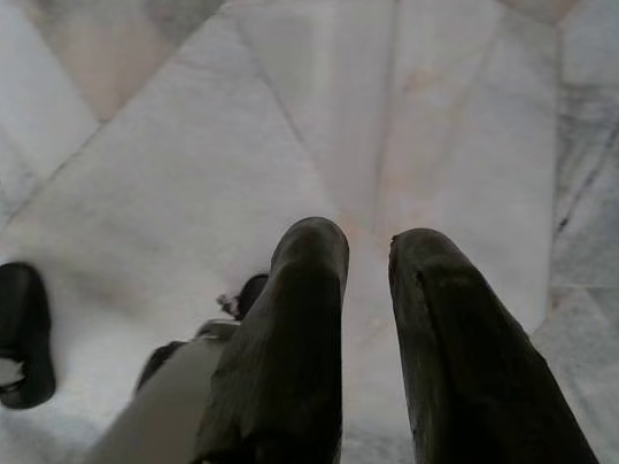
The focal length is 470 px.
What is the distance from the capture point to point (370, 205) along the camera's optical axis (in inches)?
25.30

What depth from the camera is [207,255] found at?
64.7cm

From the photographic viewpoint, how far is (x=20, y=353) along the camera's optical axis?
24.43 inches

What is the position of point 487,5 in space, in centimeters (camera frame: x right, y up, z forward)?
(25.0, 31.9, 63.1)

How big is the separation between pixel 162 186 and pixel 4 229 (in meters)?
0.221

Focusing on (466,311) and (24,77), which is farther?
(24,77)

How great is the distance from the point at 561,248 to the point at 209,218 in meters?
0.500

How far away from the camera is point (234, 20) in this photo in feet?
2.057

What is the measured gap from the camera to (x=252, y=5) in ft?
2.053

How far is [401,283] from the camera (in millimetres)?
83

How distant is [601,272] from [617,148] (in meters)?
0.180

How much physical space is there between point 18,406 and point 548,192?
77.9cm

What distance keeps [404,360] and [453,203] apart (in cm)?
59.7

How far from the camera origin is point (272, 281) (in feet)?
0.255

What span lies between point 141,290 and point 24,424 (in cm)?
24.7

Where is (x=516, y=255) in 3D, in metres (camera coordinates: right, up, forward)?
(0.295, -0.034, 0.649)

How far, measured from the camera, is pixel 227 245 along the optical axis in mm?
647

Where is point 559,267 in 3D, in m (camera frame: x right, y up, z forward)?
(0.359, -0.051, 0.650)

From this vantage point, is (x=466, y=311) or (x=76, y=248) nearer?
(x=466, y=311)

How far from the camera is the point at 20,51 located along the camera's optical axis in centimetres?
63.3
